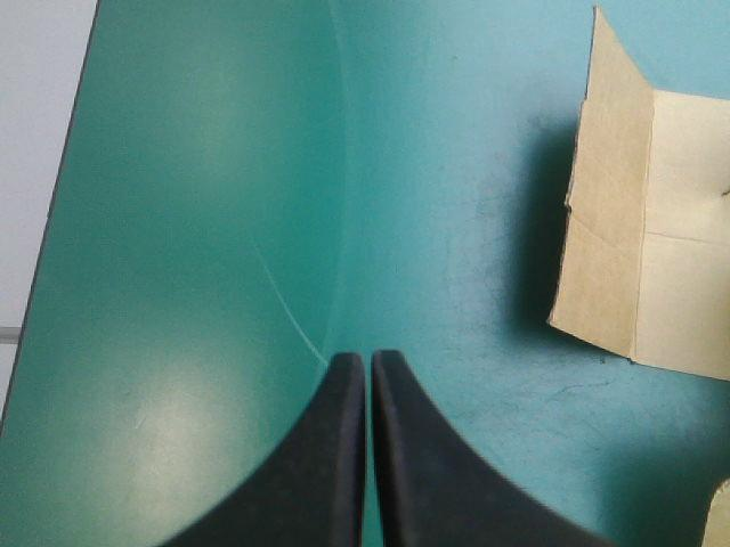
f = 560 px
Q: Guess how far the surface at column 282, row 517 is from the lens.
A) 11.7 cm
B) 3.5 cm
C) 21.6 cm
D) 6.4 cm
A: D)
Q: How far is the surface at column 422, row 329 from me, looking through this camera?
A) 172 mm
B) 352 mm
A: B)
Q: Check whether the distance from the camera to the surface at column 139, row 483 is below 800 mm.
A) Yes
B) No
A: A)
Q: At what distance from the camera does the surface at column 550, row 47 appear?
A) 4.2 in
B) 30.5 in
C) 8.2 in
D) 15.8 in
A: D)
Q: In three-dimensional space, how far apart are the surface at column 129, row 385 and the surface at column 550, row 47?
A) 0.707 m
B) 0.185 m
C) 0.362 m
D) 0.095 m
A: C)
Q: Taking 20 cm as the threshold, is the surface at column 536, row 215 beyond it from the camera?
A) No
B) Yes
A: B)
